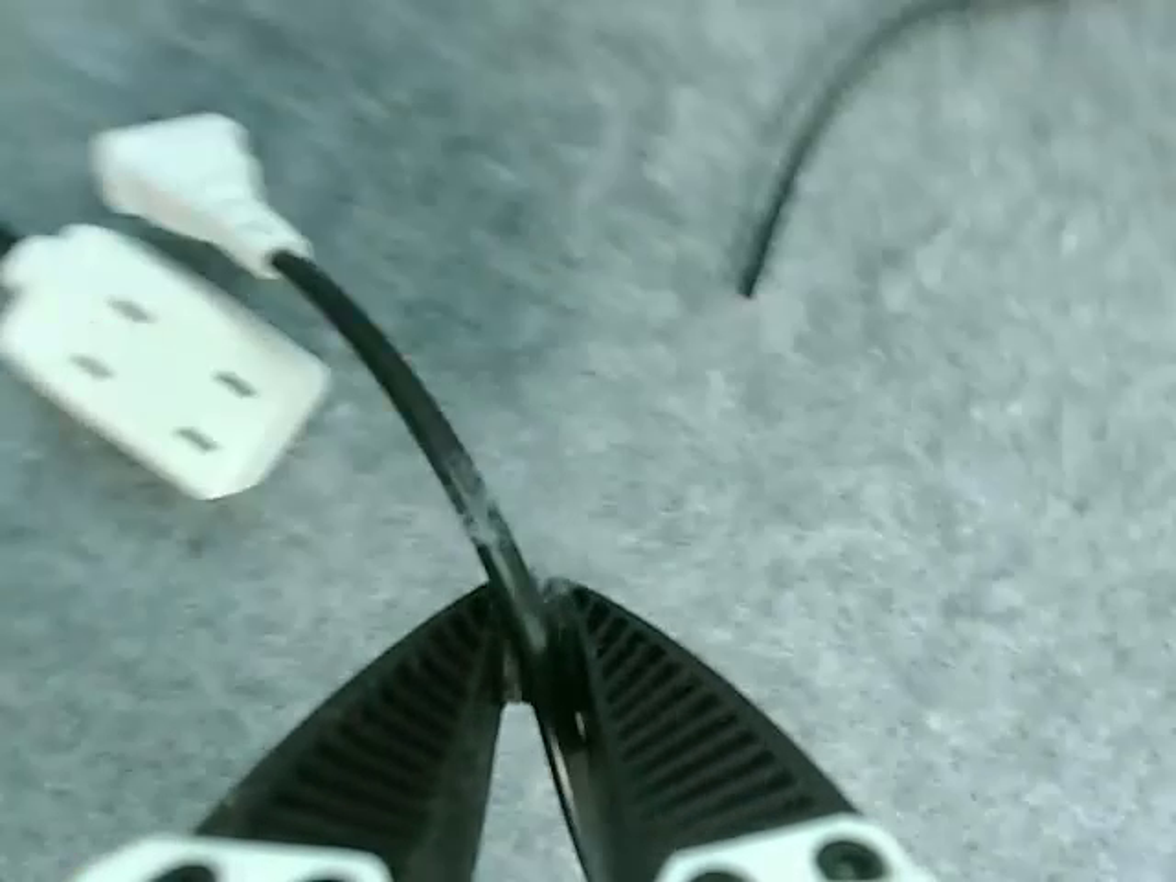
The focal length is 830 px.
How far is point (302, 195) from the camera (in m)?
0.16
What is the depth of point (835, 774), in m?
0.18
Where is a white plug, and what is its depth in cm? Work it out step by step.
Pixel: (169, 368)
Edge pixels: (94, 427), (198, 278)
Apparent span = √((198 - 94)² + (427 - 278)²) = 182 px
Physical span ≈ 3.2 cm
Distance from the camera = focal length · physical span / apparent span = 830 · 3.2 / 182 = 14.6 cm
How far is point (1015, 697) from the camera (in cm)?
18.0
